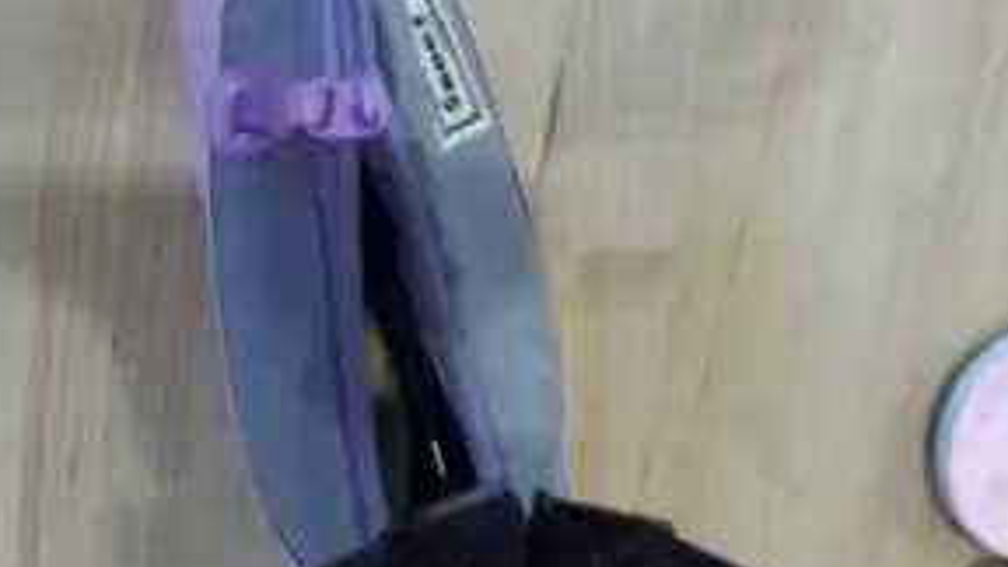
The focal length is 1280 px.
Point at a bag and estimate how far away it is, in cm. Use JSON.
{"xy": [383, 309], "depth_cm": 28.4}
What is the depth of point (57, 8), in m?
0.328
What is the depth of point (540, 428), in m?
0.318
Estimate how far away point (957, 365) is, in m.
0.427
